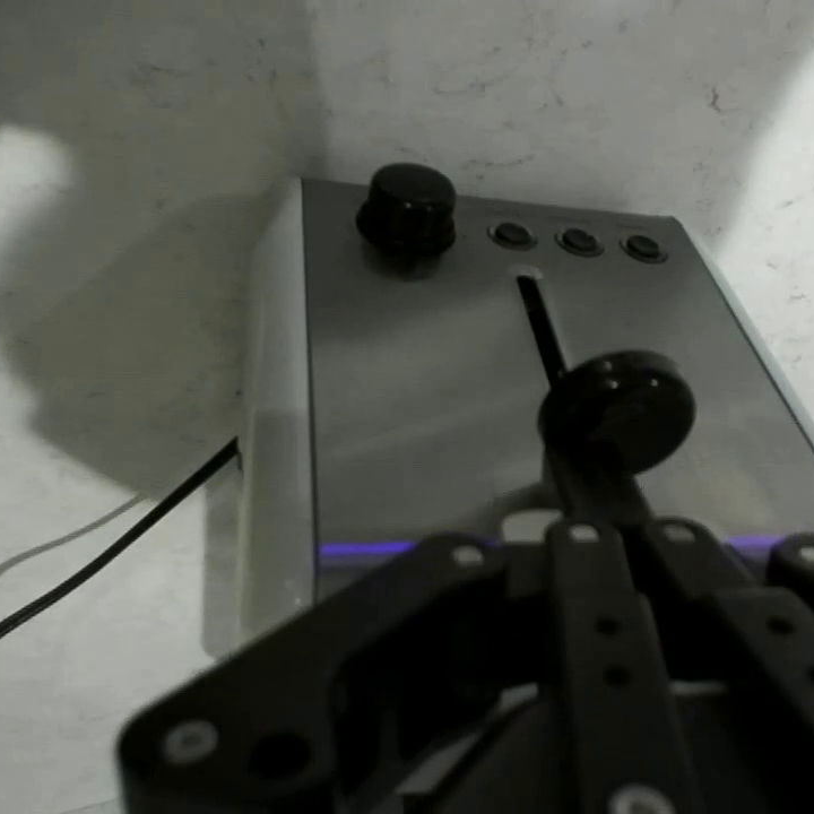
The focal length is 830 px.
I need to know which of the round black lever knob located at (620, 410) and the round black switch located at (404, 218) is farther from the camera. The round black switch
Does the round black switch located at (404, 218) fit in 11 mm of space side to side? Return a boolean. False
